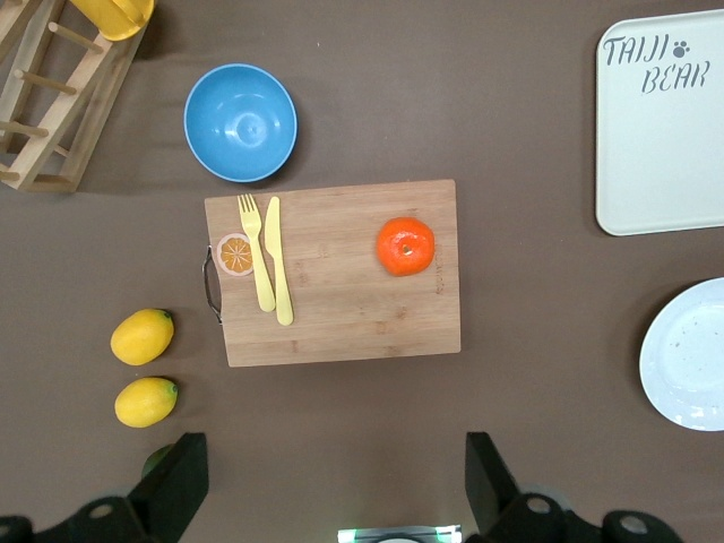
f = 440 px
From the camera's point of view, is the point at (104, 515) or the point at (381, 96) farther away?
That's the point at (381, 96).

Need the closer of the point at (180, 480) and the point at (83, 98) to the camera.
Pretty sure it's the point at (180, 480).

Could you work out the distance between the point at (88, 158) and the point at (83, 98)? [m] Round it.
approx 0.09 m

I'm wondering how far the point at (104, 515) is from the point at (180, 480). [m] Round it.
Roughly 0.03 m.

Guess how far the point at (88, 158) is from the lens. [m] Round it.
Roughly 0.58 m.

